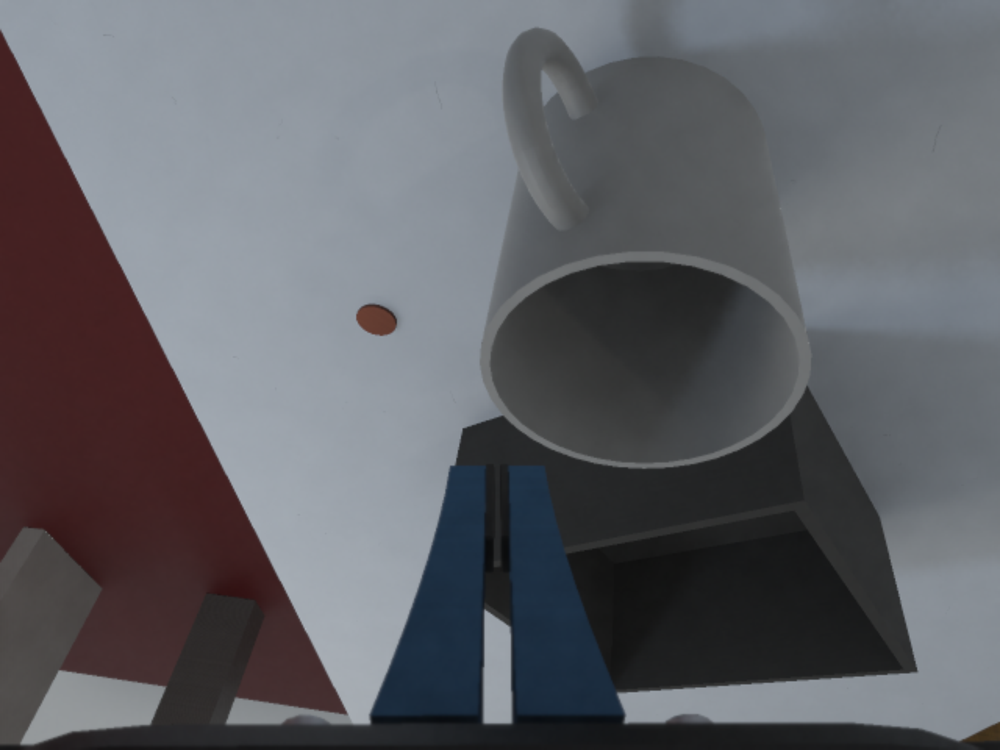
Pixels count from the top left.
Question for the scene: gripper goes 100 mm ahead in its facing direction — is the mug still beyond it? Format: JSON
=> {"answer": true}
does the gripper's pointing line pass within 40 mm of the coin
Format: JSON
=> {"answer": false}
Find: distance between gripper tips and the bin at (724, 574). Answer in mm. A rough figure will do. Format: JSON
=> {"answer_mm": 371}
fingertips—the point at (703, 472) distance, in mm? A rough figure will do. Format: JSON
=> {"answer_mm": 190}
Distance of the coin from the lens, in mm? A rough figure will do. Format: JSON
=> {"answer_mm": 342}
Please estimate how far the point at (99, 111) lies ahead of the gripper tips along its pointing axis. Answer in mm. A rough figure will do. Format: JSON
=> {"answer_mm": 199}
